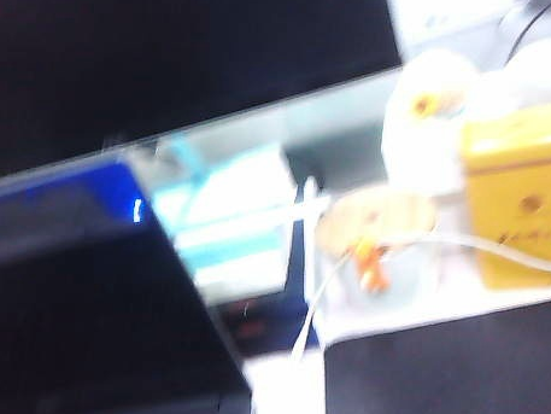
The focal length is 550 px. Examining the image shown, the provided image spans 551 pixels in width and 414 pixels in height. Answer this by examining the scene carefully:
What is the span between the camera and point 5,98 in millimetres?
475

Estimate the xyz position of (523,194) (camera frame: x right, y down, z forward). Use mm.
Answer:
(185, -9, 411)

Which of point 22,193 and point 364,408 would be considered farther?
point 364,408

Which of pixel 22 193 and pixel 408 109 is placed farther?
pixel 408 109

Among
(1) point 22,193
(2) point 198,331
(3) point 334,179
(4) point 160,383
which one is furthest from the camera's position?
(3) point 334,179

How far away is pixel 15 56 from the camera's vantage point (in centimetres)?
45.7

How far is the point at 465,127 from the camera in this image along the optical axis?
43.6 centimetres

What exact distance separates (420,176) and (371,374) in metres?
0.179

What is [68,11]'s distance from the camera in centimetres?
43.9

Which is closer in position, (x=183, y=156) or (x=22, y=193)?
(x=22, y=193)

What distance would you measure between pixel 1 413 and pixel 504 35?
2.008 feet

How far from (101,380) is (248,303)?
0.132 meters

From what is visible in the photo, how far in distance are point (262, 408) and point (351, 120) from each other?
36.5 cm

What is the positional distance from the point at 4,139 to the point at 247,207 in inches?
8.87

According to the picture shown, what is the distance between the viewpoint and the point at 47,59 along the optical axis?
1.505 ft

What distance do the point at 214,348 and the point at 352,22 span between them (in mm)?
273

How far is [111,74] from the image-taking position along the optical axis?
1.521 ft

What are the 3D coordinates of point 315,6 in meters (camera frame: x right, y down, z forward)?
(0.031, -0.156, 0.434)

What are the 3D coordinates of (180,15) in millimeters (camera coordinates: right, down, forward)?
(-75, -151, 439)

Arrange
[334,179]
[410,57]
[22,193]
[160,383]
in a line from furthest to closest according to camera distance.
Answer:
[334,179]
[410,57]
[160,383]
[22,193]

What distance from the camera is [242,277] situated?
0.475 meters

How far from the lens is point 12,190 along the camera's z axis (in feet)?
1.031

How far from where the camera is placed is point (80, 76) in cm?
46.5
